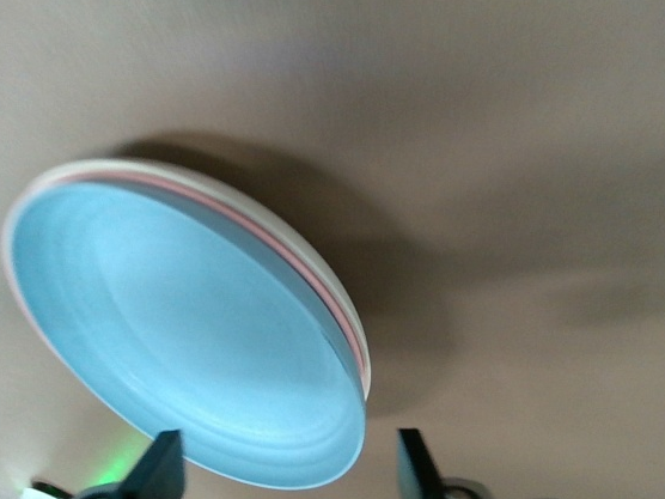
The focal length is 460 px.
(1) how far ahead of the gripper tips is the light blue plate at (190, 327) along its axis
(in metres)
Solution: ~0.091 m
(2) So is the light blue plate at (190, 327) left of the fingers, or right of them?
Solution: left
